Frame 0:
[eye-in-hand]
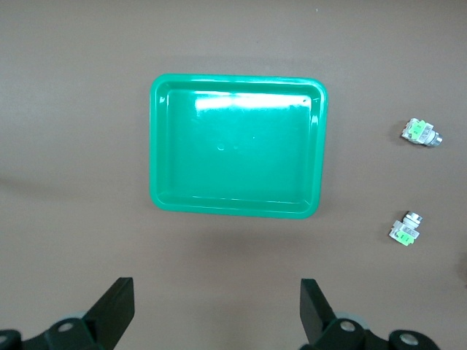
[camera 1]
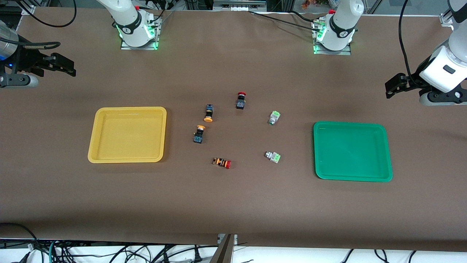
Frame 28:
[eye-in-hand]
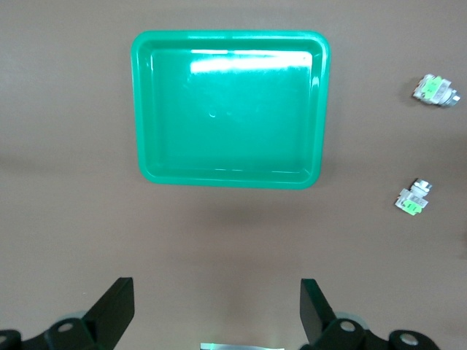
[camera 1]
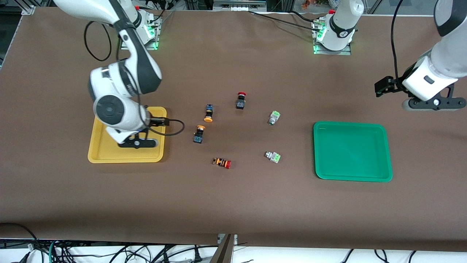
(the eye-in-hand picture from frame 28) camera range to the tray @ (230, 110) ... 51.0 centimetres.
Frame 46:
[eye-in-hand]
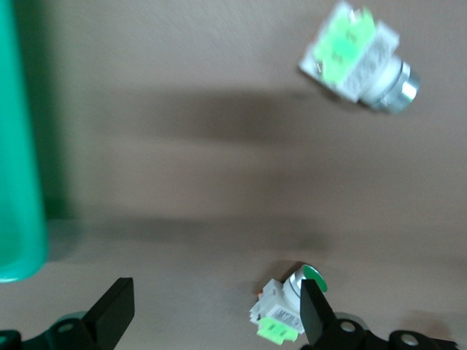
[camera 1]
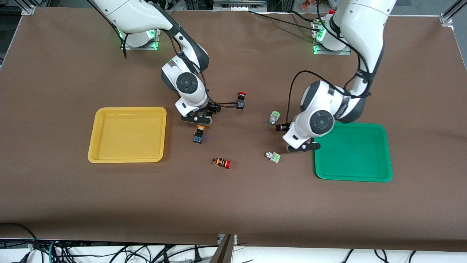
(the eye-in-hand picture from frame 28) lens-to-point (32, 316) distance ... 67.3 centimetres.
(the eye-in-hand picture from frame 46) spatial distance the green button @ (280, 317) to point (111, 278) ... 14.2 centimetres.
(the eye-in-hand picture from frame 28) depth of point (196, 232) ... 57.9 centimetres.
